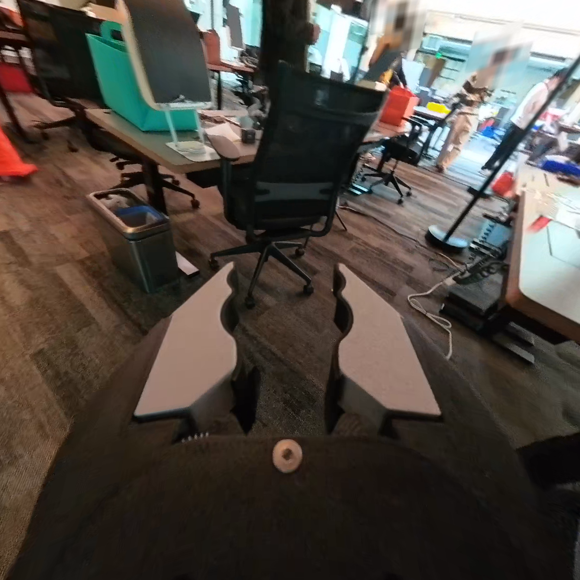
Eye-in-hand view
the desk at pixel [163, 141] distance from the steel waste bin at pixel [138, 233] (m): 0.420
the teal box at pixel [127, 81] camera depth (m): 1.002
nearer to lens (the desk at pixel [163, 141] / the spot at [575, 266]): spot at [575, 266]
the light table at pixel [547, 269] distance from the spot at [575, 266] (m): 0.116
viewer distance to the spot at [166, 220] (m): 1.184
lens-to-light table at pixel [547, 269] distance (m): 0.534
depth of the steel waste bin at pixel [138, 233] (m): 1.094
